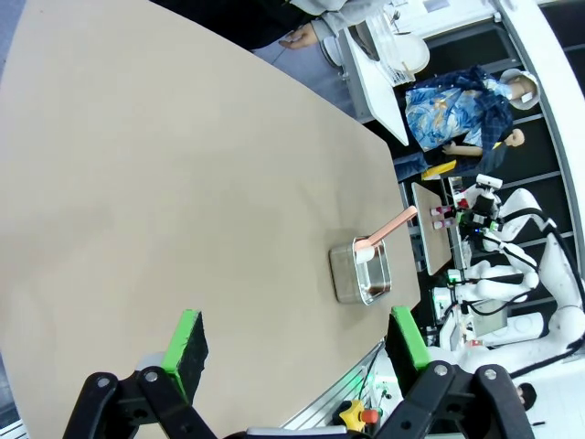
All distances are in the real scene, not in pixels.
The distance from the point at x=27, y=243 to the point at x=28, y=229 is 12mm.
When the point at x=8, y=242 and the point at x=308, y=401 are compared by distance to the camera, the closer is the point at x=8, y=242.
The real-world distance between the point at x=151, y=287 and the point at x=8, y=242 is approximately 145mm.
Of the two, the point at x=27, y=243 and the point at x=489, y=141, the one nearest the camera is the point at x=27, y=243.
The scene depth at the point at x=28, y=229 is 207mm.
